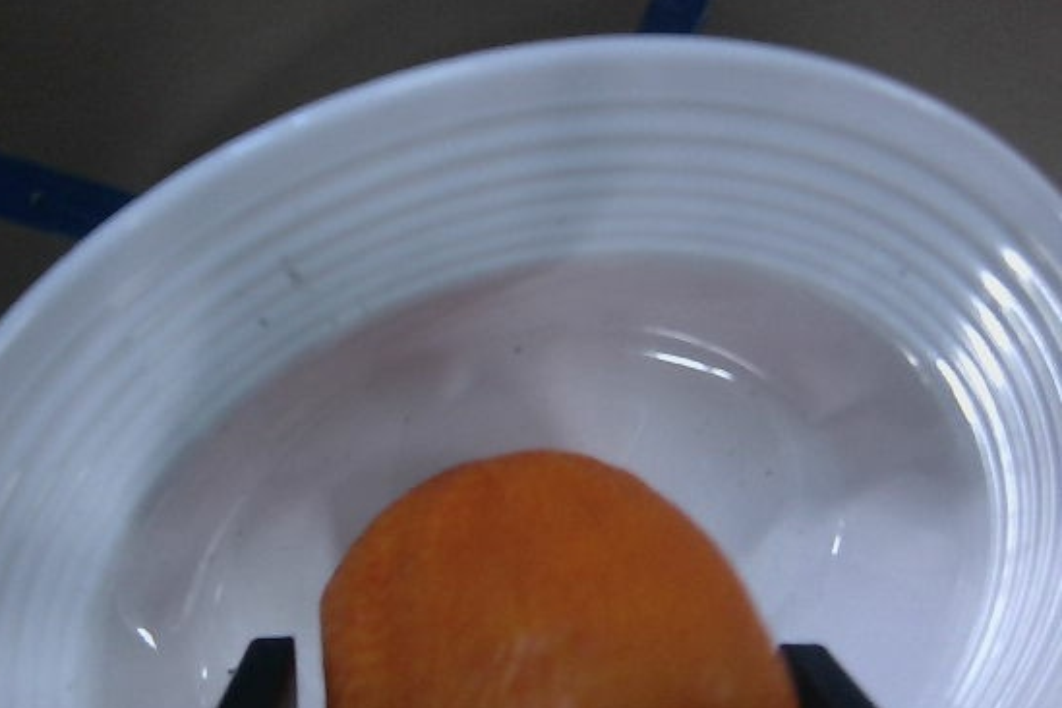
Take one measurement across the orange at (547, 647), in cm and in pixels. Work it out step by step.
Actual size ≈ 7.4 cm
Edge pixels: (324, 647), (772, 647)
Size in pixels = 772 - 324 = 448 px
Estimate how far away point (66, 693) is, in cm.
16.4
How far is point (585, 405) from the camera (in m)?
0.182
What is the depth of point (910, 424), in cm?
18.4
